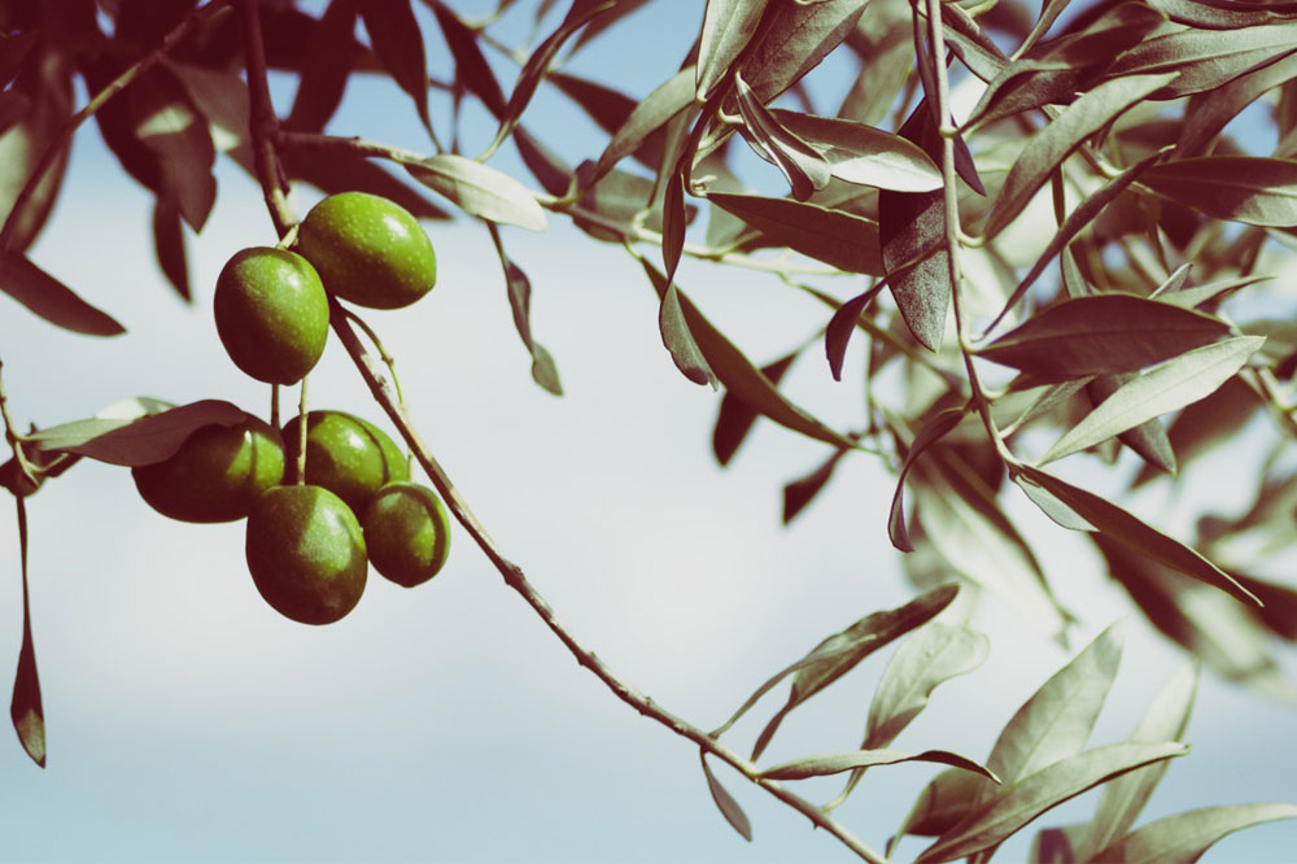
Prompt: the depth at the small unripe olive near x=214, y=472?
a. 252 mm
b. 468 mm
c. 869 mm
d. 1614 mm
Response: a. 252 mm

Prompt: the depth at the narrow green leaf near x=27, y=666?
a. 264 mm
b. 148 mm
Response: a. 264 mm

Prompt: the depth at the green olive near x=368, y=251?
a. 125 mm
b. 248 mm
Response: b. 248 mm

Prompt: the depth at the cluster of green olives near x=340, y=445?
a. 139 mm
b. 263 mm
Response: b. 263 mm

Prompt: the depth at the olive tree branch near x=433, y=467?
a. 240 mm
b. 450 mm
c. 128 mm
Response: a. 240 mm

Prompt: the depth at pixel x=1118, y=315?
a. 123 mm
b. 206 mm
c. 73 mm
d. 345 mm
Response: b. 206 mm

